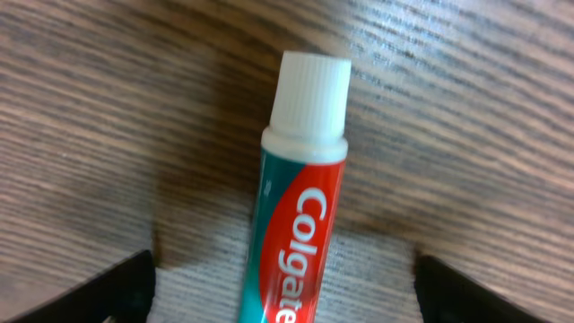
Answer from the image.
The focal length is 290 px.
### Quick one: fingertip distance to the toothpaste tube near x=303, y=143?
Distance is 4.8cm.

